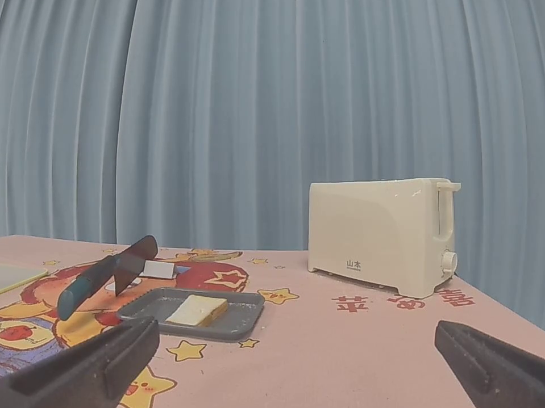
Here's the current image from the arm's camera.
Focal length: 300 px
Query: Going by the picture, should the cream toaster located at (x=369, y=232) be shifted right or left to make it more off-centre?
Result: Right
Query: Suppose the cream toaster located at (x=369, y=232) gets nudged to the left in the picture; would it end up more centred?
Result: Yes
